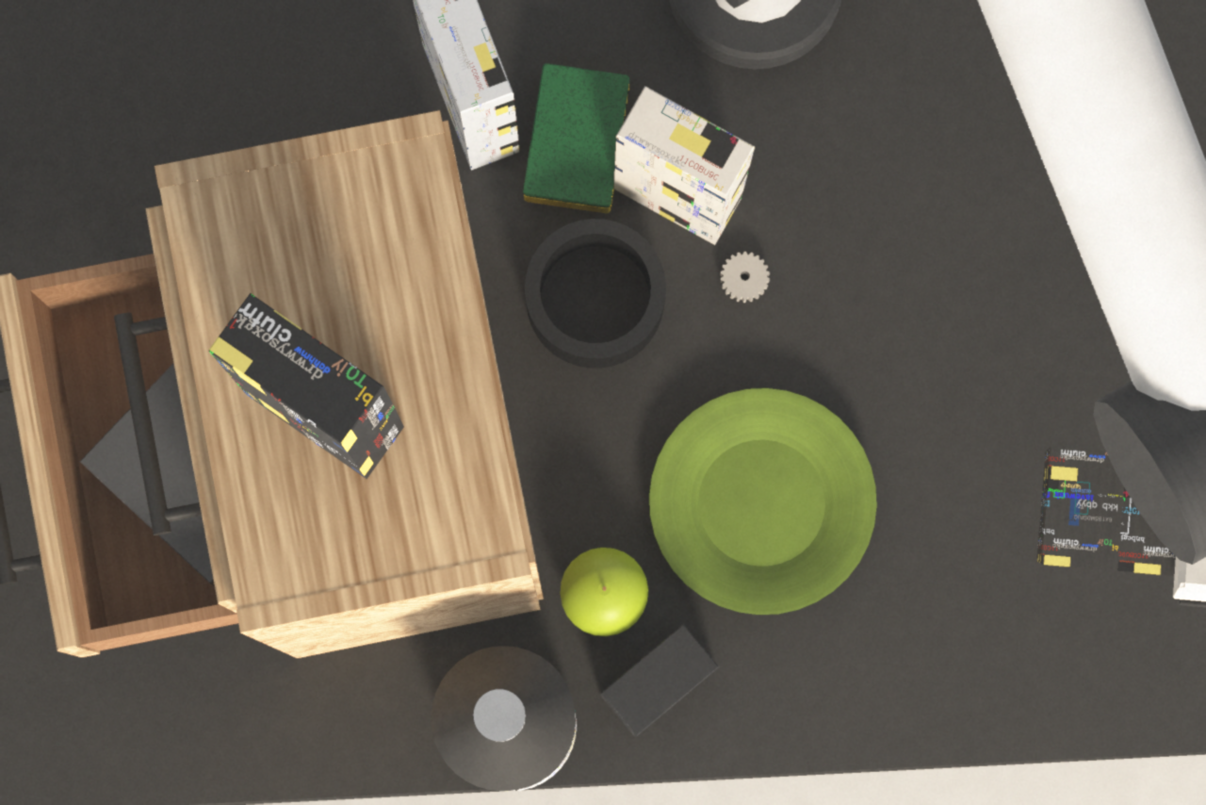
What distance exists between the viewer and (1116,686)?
2041 millimetres

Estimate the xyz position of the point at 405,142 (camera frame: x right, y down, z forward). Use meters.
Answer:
(-0.116, -0.153, 1.743)

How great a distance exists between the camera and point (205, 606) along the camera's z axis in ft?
6.30

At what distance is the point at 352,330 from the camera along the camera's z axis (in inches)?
68.06

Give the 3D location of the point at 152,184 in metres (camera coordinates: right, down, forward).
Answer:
(-0.317, -0.153, 2.082)

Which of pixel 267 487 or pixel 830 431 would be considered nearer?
pixel 267 487

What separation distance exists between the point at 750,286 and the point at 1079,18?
71.0cm

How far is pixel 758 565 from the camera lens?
2046mm

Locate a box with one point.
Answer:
(469, 78)

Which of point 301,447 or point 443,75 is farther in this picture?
point 443,75

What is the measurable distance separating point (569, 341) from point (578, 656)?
0.22 metres

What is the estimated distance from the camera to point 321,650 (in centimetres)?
201.6

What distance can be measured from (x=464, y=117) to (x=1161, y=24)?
0.52m

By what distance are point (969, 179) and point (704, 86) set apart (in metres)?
0.20

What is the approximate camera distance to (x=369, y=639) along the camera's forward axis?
78.70 inches

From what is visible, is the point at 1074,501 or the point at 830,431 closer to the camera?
the point at 1074,501

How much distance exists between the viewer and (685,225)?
207.0 centimetres

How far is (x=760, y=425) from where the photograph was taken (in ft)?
6.74

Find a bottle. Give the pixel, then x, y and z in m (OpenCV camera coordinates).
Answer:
[504,719], at (-0.057, 0.185, 1.726)
